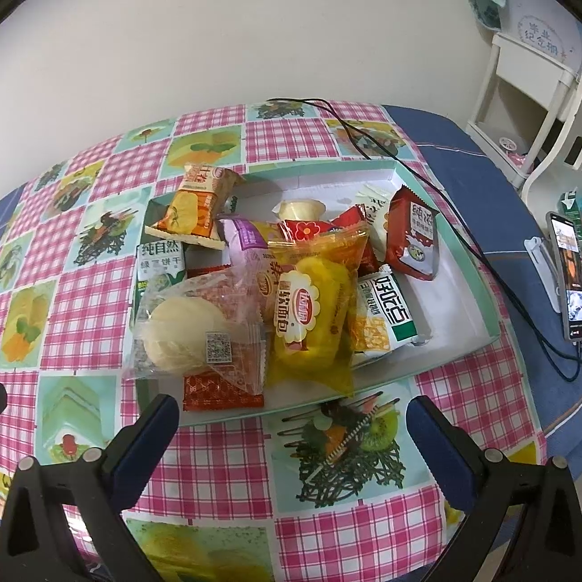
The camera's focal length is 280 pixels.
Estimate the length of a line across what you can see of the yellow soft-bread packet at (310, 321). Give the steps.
True size ≈ 9.7 cm
Opposite edges: (305, 380), (318, 236)
Size in the image = sqrt((318 - 305)^2 + (380 - 236)^2) = 145 px
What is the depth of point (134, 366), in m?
0.165
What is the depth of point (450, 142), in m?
0.362
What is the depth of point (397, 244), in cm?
21.0
